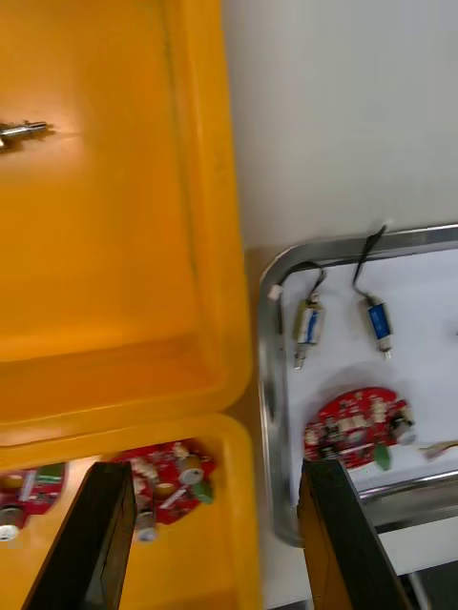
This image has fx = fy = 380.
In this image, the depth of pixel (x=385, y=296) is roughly twenty-eight centimetres.
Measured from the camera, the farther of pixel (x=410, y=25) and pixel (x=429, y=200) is pixel (x=429, y=200).
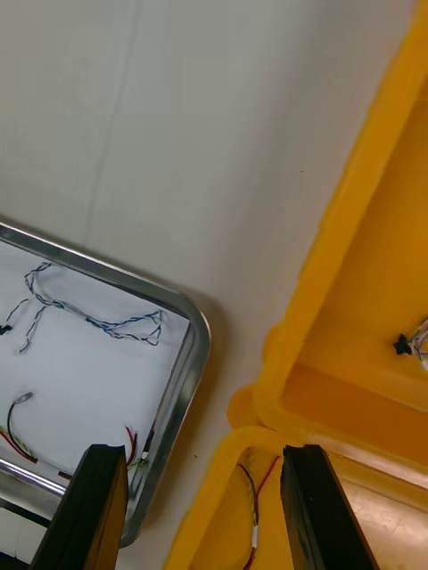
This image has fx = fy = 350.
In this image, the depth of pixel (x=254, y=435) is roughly twenty-two centimetres.
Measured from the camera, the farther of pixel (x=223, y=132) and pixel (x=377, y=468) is pixel (x=223, y=132).
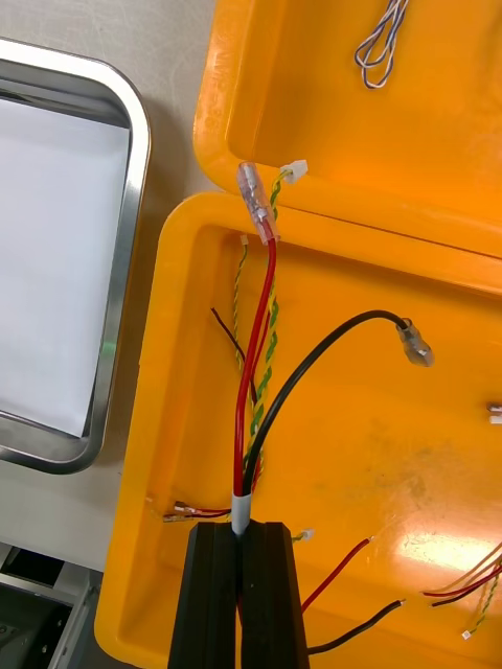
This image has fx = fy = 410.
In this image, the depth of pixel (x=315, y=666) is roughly twenty-nine centimetres.
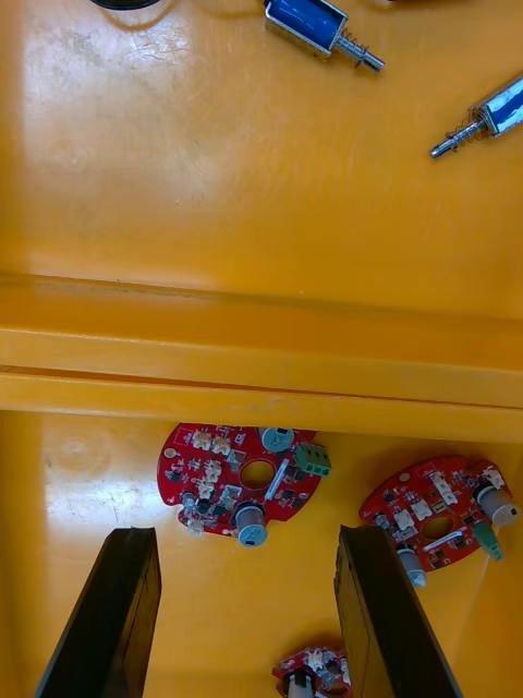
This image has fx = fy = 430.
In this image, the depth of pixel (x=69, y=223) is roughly twenty centimetres.
